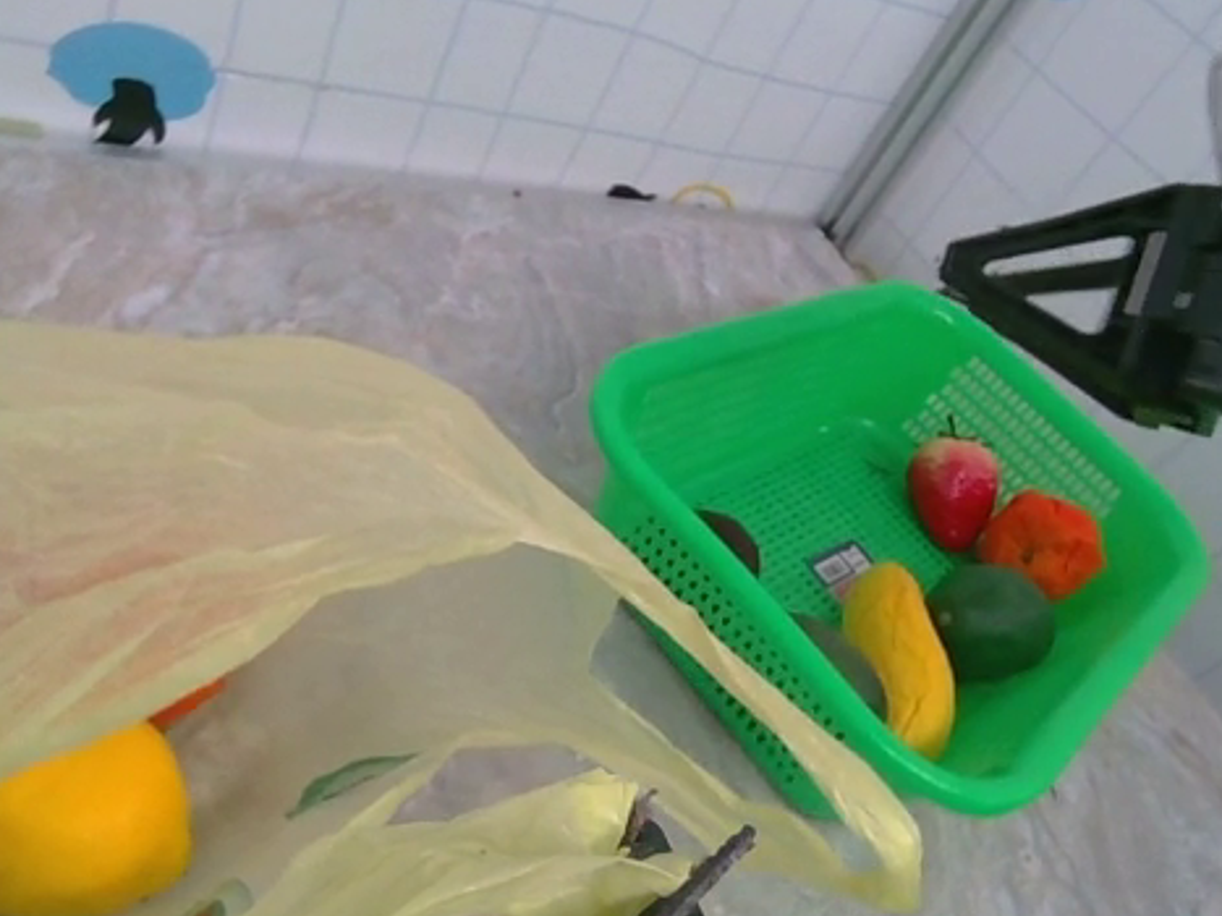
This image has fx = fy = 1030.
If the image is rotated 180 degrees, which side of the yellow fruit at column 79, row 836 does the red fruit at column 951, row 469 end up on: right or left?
left
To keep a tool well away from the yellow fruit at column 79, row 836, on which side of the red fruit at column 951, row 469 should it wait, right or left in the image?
right
